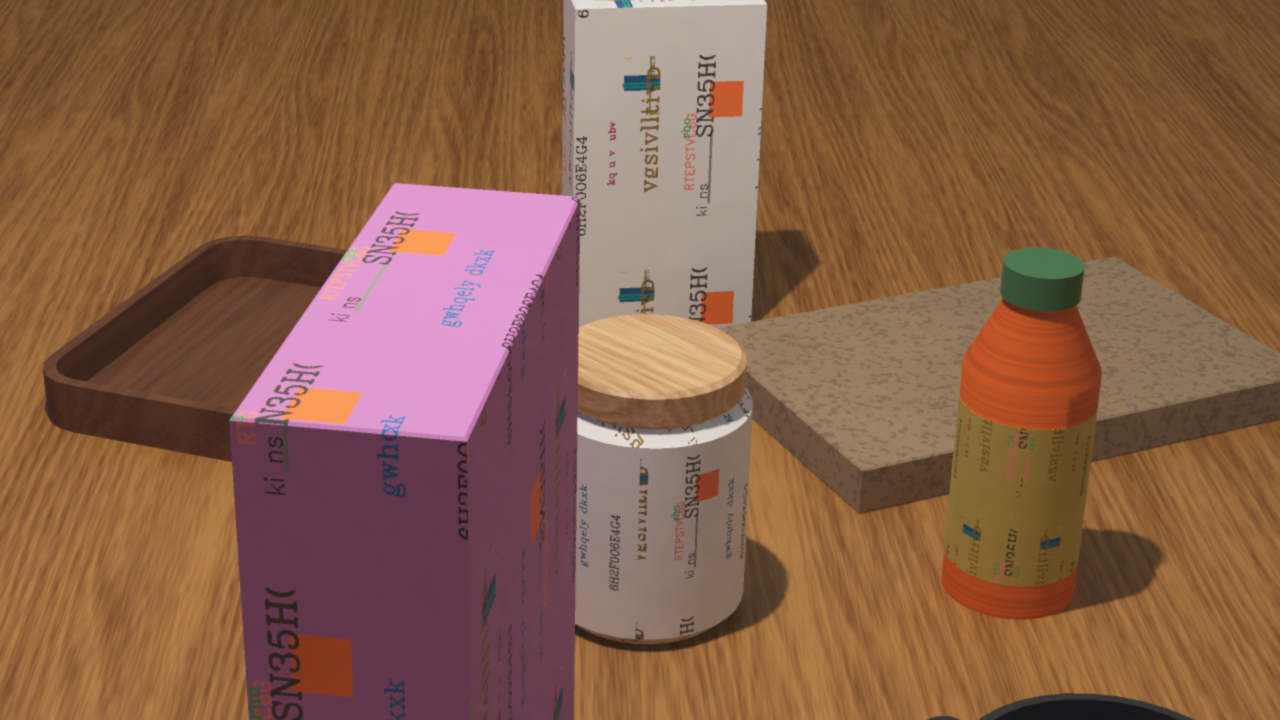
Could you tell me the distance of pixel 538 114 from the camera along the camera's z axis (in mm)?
1359

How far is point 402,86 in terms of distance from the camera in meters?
1.40

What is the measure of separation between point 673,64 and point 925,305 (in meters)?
0.17

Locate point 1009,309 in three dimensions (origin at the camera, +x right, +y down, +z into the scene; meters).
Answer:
(0.137, -0.019, 0.801)

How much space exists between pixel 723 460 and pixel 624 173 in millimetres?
274

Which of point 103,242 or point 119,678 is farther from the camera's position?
point 103,242

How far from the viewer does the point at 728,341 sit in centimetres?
80.7

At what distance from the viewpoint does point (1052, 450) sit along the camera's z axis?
804 millimetres

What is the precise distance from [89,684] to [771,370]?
13.65 inches

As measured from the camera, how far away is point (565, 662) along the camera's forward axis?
0.70m

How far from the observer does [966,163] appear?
1.30 meters

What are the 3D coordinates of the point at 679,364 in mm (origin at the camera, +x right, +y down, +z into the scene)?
(14, 2, 788)

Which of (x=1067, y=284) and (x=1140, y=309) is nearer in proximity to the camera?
(x=1067, y=284)

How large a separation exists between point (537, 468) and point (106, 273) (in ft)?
1.85

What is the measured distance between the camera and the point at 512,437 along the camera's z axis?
57.2 cm

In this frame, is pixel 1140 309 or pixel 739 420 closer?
pixel 739 420

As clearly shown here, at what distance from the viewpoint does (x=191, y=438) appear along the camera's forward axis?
93.8 centimetres

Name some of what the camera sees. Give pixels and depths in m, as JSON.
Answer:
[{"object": "box", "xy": [905, 369], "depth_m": 0.987}, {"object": "jar", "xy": [660, 477], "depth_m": 0.777}]
